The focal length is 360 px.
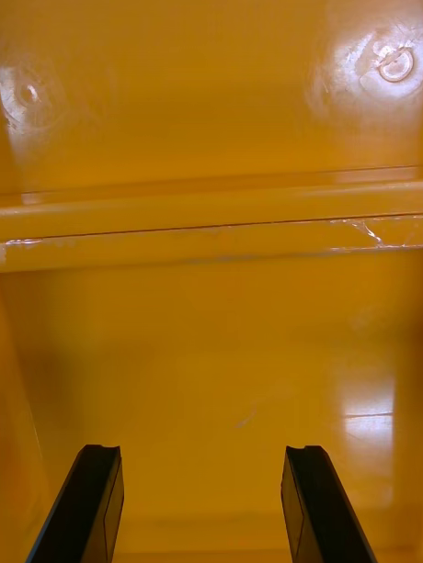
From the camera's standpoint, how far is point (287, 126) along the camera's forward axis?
0.212 meters

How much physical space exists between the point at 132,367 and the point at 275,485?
151mm

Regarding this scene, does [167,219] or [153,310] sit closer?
[167,219]

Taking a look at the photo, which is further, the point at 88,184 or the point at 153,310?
the point at 153,310

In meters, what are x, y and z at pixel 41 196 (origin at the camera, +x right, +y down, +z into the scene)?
(-0.102, -0.052, 0.216)

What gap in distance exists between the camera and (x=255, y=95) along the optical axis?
207 mm

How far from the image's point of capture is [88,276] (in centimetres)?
23.8

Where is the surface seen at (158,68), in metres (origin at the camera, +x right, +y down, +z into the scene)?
(-0.030, -0.121, 0.203)

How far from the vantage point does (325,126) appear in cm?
21.2

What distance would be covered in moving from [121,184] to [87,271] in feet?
0.201

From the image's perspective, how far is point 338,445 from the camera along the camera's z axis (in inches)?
10.95

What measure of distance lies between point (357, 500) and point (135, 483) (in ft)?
0.590

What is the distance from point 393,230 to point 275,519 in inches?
10.19

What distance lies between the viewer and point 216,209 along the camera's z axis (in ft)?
0.537

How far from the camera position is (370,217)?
165mm

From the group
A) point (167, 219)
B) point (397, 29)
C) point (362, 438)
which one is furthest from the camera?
point (362, 438)

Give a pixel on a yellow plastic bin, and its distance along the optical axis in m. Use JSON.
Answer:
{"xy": [213, 98], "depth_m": 0.208}

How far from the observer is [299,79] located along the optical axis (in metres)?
0.205
